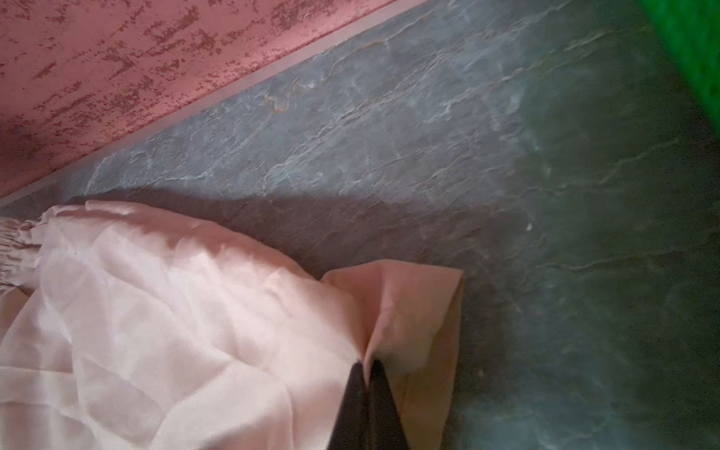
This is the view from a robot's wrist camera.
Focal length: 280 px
I'd like the distance from the camera to pixel (568,355). I need it in cm.
Its depth is about 10.7 centimeters.
By what amount is pixel (196,280) deeper than pixel (483,373) in cm?
My estimate is 4.4 centimeters.
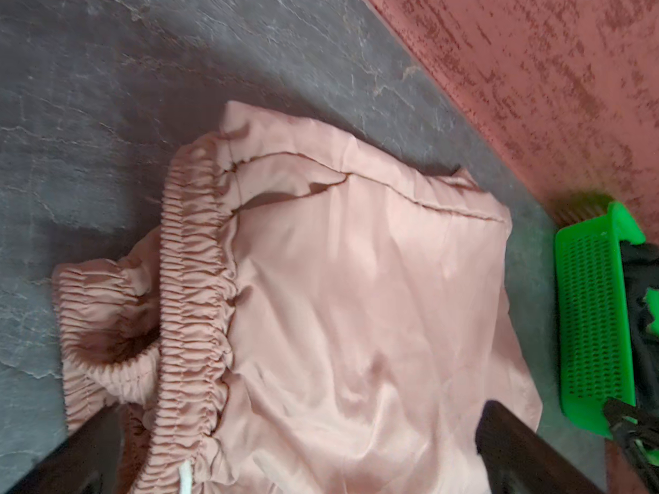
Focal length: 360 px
I'd like the distance from the camera to pixel (71,137). I need it in cm.
Its depth is about 18.9 centimeters.
By what amount is pixel (410,93) deeper than pixel (375,457) in cm?
My estimate is 16.8 centimeters.
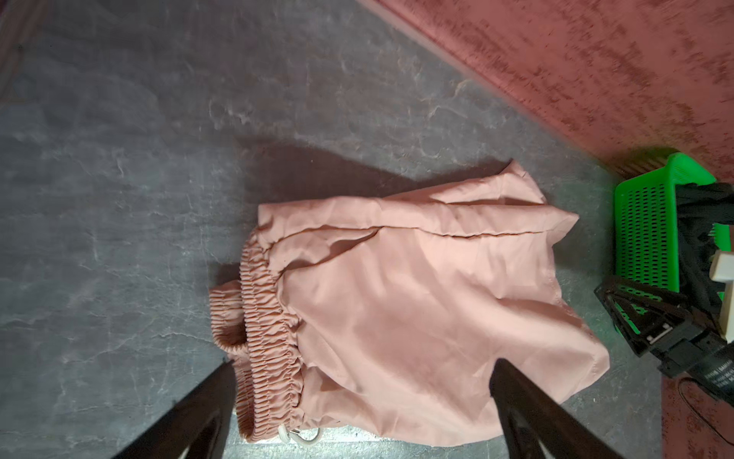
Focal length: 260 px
I'd like the distance from the camera to pixel (129,253). I need it in cm.
Its depth is about 21.9 centimeters.
By what amount is pixel (491,172) deeper than pixel (438,232) in cm?
My estimate is 10.6 centimeters.
